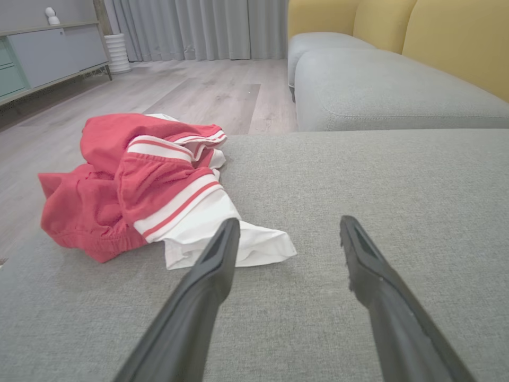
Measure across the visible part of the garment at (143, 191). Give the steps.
Real span ≈ 14.6 cm
Endpoints: (44, 191), (224, 191)
Apparent span = 224 - 44 = 180 px
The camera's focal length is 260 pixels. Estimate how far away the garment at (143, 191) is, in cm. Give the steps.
Distance = focal length × real span / apparent span = 260 × 14.6 / 180 = 21.1 cm
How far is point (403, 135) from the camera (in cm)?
41.7
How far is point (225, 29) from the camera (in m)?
3.28
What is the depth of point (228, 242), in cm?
9.0
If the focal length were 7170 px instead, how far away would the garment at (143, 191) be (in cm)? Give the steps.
Distance = focal length × real span / apparent span = 7170 × 14.6 / 180 = 581.6 cm
